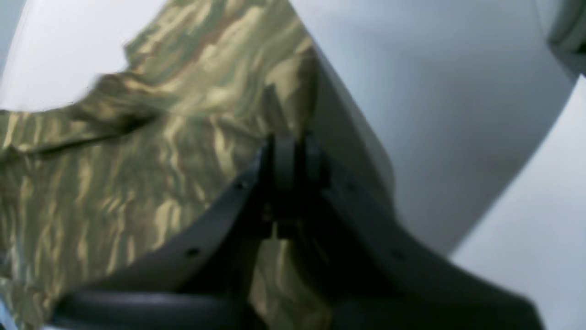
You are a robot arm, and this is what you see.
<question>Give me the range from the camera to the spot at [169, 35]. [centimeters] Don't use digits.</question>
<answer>Twenty-four centimetres</answer>
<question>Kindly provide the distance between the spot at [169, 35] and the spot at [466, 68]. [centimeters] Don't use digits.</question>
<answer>Twenty-five centimetres</answer>
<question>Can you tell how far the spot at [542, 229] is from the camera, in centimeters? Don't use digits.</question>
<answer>Thirteen centimetres</answer>
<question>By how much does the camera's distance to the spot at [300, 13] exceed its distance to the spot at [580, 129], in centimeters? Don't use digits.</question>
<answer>Seven centimetres</answer>
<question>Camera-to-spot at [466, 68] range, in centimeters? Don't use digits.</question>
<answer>Fifteen centimetres</answer>
